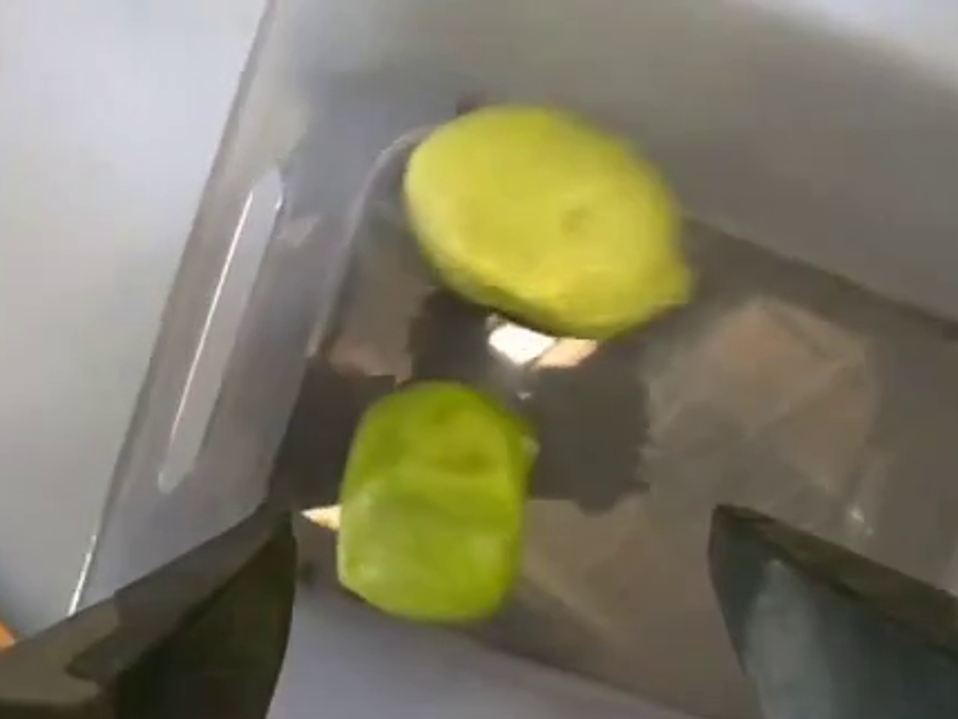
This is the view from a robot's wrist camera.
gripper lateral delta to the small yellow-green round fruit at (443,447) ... Left: 1 centimetre
